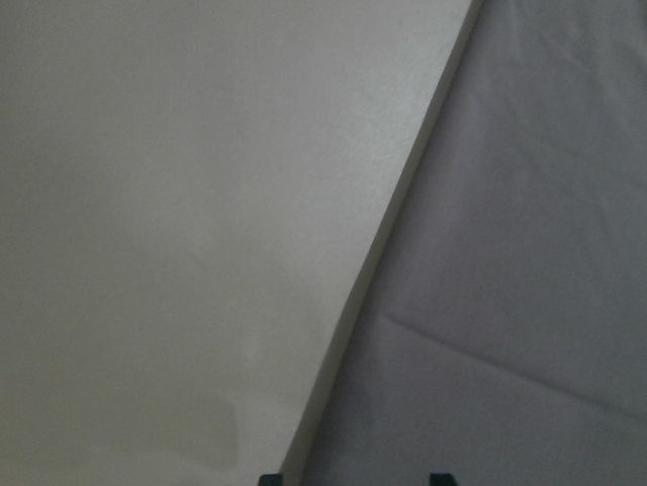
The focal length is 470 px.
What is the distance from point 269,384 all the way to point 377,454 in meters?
0.06

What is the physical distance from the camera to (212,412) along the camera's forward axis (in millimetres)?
174

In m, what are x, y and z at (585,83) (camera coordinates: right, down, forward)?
(0.148, -0.092, 0.265)

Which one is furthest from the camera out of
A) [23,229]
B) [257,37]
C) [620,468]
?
[620,468]

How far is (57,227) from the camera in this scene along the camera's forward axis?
15.8 cm

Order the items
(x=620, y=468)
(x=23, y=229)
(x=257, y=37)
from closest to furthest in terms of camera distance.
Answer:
(x=23, y=229) < (x=257, y=37) < (x=620, y=468)

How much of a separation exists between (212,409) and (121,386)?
0.03 m

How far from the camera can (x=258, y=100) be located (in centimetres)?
18.9

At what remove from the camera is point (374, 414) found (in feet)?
0.66

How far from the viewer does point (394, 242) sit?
21.2 cm

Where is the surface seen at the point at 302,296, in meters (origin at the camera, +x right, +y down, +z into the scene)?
(-0.009, 0.020, 0.191)

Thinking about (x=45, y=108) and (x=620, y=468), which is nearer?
(x=45, y=108)

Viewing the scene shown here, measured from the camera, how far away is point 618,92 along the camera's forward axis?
275 millimetres

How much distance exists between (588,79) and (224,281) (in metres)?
0.23

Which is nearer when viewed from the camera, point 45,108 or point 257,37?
point 45,108

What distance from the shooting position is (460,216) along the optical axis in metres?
0.23

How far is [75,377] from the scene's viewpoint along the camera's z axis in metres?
0.16

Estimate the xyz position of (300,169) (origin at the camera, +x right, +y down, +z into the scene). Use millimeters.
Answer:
(-10, -32, 195)

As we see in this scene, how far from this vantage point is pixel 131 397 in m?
0.16

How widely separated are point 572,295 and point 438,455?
11.4 centimetres

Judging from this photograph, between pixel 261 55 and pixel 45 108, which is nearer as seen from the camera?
pixel 45 108

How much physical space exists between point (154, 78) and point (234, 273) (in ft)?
0.26

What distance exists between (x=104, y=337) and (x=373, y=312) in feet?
0.35
